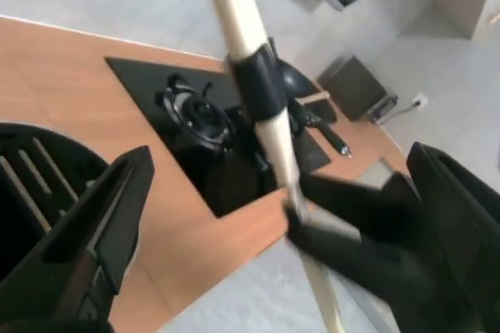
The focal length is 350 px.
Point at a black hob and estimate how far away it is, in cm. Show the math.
Location: (186, 98)
Edge pixels: (165, 65), (259, 197)
Apparent size = √((259 − 165)² + (197 − 65)²) = 162 px
True size ≈ 39.3 cm
Depth = focal length × true size ÷ apparent size = 350 × 39.3 ÷ 162 = 84.9 cm
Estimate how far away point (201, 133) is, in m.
0.74
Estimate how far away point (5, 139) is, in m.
0.23
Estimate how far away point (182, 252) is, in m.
0.54
